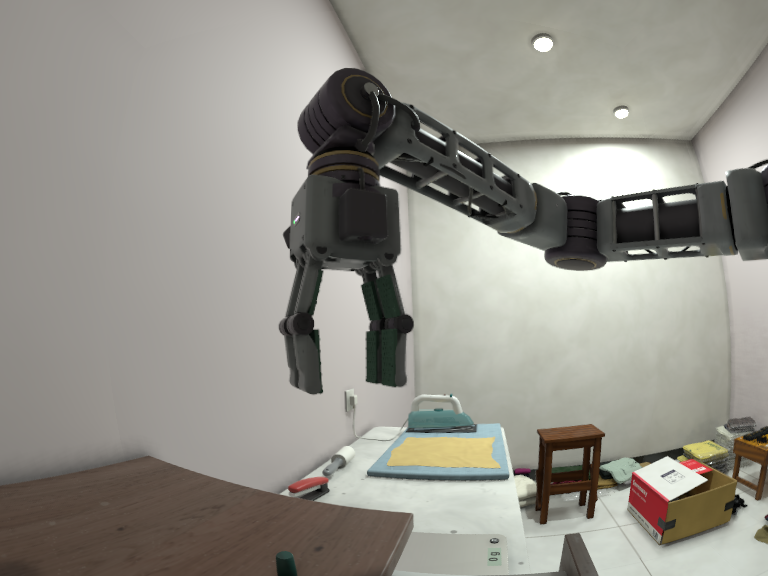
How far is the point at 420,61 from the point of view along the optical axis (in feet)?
6.104

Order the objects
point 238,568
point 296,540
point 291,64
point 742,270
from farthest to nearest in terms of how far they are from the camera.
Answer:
point 742,270
point 291,64
point 296,540
point 238,568

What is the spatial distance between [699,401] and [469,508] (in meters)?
2.743

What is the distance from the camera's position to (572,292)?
2452mm

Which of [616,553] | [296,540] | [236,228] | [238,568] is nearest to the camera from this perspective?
[238,568]

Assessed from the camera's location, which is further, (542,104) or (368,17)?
(542,104)

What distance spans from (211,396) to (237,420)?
10.6 cm

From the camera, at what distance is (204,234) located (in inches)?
26.37

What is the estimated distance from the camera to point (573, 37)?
1.503 m

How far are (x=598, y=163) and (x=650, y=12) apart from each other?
1488 mm

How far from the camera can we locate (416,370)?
269.9cm

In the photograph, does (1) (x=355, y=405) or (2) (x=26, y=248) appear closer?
(2) (x=26, y=248)

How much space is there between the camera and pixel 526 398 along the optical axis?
2437 mm

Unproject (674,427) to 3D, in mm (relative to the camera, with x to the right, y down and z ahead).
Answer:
(2345, 1126, 2030)

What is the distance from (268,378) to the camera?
86.2 cm

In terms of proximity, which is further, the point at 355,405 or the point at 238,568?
the point at 355,405

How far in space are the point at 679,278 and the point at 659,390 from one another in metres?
0.920

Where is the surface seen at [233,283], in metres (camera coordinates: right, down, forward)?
(-0.343, -0.010, 0.759)

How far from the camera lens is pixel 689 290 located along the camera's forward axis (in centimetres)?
215.2

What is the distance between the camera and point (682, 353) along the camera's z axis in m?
2.107

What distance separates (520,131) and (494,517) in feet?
9.173

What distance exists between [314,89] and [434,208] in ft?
5.819

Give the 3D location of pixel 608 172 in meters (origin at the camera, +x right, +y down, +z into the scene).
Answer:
(1.896, -0.976, 2.474)
